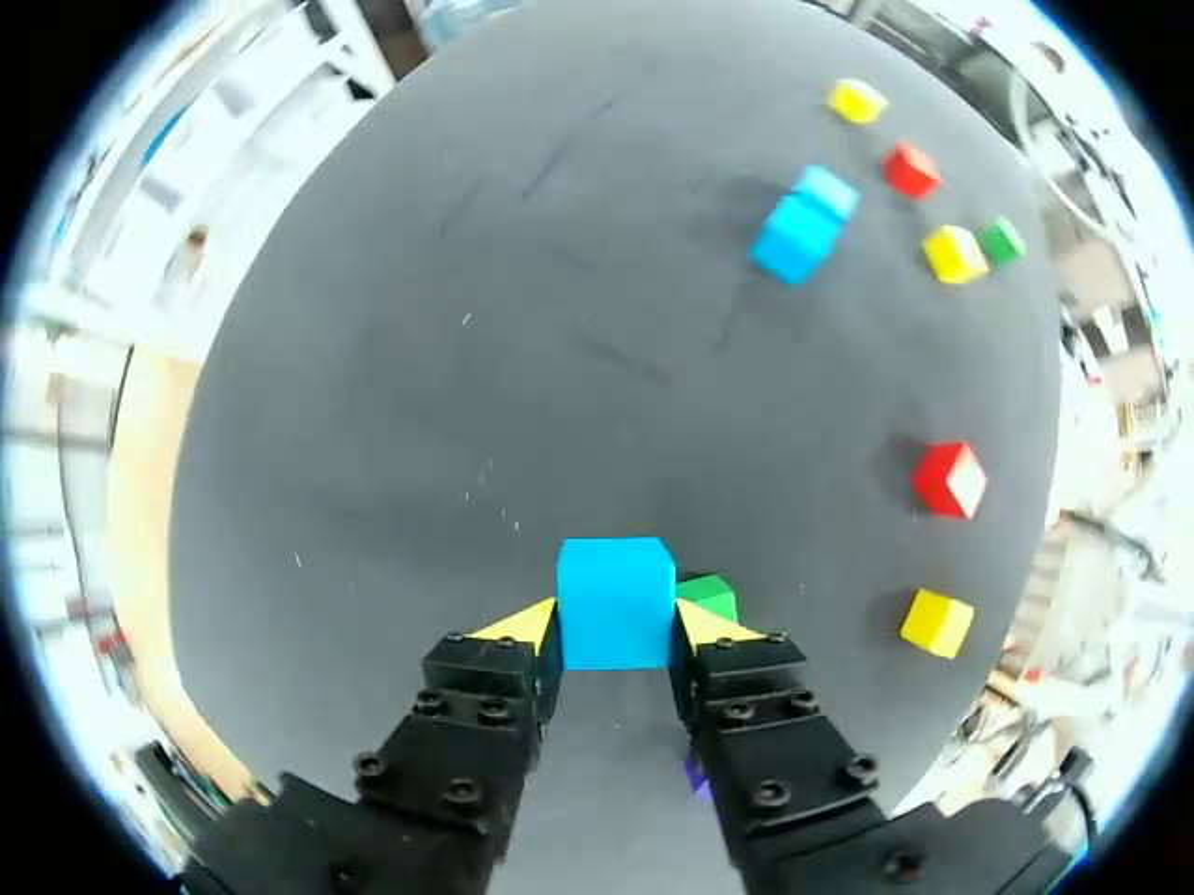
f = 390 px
Input: Tell me if the light blue cube at <616, 601> is wider than 3 in.
(A) Yes (B) No
Output: B
Input: Along the viewing direction, how far away is the light blue cube at <616, 601>?
(A) 5.5 in (B) 3.9 in (C) 7.8 in
Output: B
